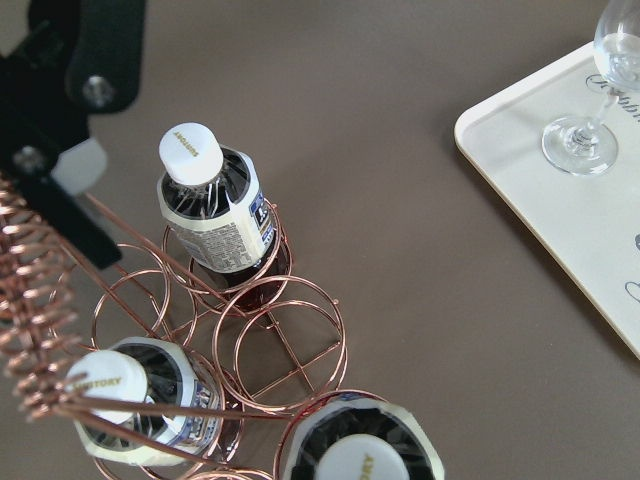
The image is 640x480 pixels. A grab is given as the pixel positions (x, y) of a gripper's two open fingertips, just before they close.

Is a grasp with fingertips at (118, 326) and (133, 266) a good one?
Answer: Yes

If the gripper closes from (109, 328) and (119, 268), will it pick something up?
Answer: Yes

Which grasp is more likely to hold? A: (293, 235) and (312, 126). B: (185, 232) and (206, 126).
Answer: B

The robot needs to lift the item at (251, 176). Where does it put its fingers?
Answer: [[148, 217], [266, 171]]

